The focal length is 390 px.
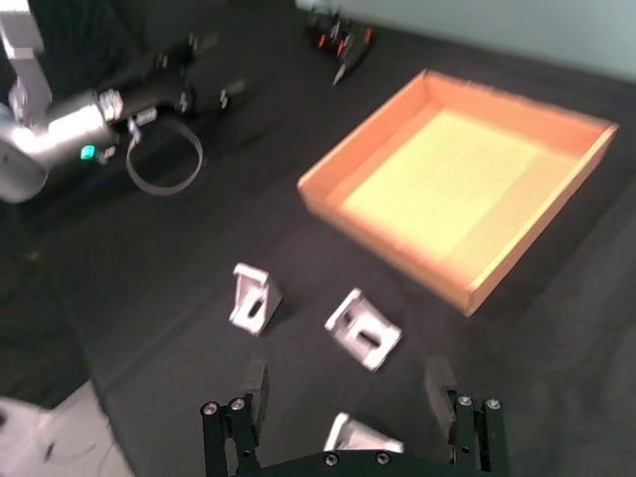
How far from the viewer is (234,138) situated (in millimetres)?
530

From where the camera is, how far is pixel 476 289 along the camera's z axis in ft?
0.915

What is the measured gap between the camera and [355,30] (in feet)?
1.832

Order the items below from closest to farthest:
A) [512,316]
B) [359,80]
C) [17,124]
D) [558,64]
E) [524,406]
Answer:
[524,406] → [512,316] → [17,124] → [558,64] → [359,80]

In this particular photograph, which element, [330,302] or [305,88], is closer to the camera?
[330,302]

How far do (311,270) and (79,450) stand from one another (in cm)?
122.8

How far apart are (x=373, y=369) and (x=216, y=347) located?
14.4 cm

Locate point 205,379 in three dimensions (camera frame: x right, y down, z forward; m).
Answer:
(-0.097, 0.121, 0.336)

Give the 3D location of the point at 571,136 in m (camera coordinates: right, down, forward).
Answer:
(0.238, -0.096, 0.363)

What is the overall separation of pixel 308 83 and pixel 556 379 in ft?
1.539

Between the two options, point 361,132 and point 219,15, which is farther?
point 219,15

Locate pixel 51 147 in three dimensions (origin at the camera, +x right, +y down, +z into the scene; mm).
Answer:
(-270, -93, 394)

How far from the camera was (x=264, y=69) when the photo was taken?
61.6cm

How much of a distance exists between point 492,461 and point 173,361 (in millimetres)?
304

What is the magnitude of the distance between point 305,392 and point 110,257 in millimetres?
293

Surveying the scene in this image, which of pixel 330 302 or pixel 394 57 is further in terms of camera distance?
pixel 394 57

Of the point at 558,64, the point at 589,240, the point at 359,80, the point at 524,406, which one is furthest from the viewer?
the point at 359,80

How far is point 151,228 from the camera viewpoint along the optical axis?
0.467 meters

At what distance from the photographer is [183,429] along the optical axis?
12.41 inches

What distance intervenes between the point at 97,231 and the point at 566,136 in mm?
535

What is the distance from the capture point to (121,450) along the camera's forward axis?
1.057 feet

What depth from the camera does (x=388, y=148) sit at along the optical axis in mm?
441

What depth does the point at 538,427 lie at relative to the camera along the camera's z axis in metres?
0.254
